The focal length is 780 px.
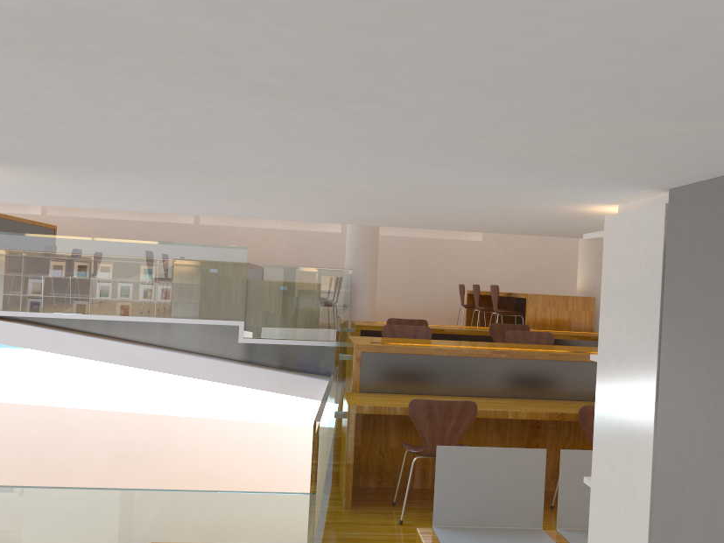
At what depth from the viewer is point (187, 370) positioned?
25.9ft

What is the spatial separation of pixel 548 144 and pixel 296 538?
2207 millimetres

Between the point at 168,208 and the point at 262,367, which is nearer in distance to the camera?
the point at 168,208

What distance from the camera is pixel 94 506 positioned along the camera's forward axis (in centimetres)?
293

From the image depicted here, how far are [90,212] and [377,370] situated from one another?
8.09 meters

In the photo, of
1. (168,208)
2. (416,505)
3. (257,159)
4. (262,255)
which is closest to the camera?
(257,159)

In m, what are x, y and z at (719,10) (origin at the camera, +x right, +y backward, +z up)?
(0.29, -0.63, 0.21)

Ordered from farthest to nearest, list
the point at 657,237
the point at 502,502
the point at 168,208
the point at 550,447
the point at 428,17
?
the point at 550,447
the point at 502,502
the point at 168,208
the point at 657,237
the point at 428,17

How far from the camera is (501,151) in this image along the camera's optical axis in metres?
1.32

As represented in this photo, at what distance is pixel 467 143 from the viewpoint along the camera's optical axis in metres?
1.27

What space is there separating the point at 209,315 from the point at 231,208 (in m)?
5.38

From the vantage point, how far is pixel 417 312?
470 inches

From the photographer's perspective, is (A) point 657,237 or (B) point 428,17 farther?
(A) point 657,237

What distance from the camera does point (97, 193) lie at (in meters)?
2.45

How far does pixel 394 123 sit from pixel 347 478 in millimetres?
3635

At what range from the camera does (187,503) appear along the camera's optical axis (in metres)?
2.95

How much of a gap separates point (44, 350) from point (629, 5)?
7.86m

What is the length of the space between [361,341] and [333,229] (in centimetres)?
686

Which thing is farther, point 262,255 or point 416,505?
point 262,255

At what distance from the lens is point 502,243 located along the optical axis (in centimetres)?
1204

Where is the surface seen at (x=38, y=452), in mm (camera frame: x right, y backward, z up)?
(-4730, -11505, -2651)

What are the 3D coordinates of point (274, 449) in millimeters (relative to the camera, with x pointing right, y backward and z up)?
(-1321, -11748, -2694)

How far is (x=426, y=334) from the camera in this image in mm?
5964
